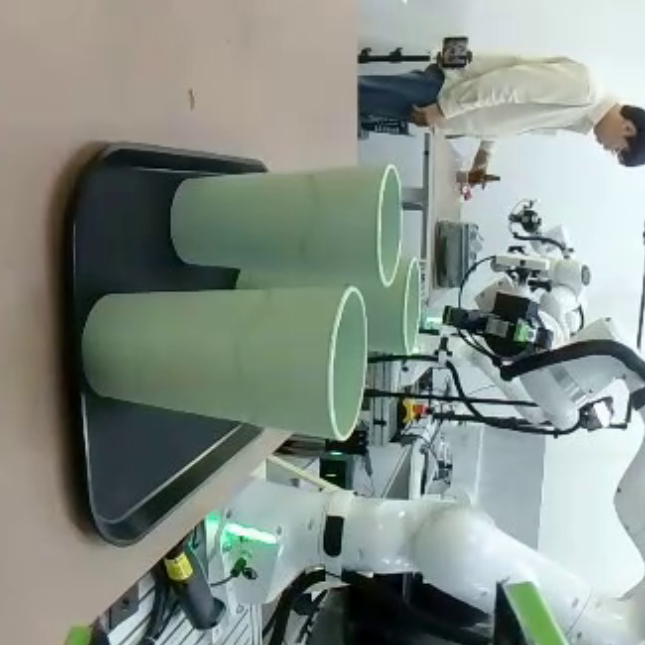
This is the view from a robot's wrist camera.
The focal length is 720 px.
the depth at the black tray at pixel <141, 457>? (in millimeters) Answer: about 492 millimeters
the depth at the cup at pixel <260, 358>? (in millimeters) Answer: about 359 millimeters
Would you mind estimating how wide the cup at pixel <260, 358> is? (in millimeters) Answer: about 68 millimeters
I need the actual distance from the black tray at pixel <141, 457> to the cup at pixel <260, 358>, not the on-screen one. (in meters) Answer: about 0.178 meters
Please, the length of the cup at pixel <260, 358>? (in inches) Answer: about 6.4 inches
